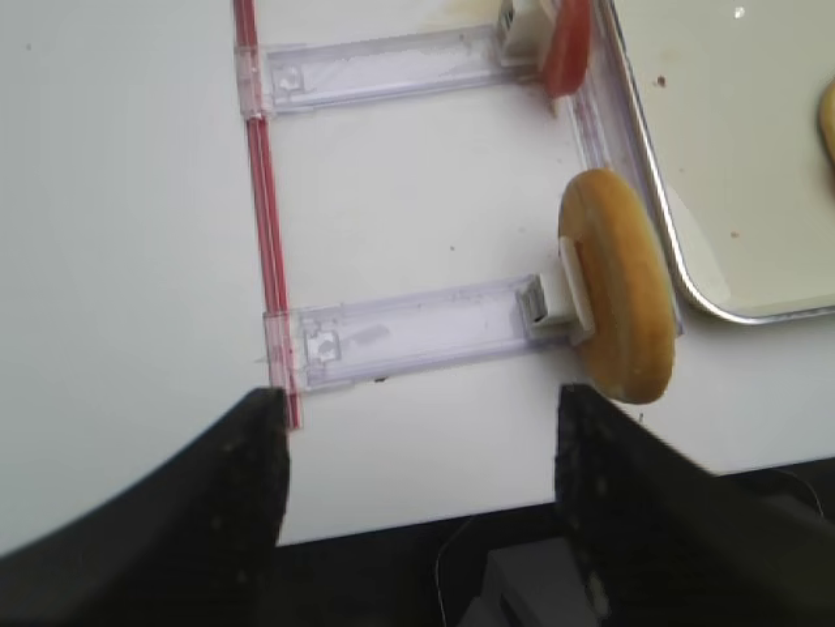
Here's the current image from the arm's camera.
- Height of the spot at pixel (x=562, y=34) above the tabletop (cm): 5.0
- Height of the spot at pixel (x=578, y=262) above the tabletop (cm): 5.0
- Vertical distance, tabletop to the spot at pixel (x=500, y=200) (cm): 0.0
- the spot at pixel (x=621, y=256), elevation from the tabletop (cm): 9.4
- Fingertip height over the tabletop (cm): 17.4
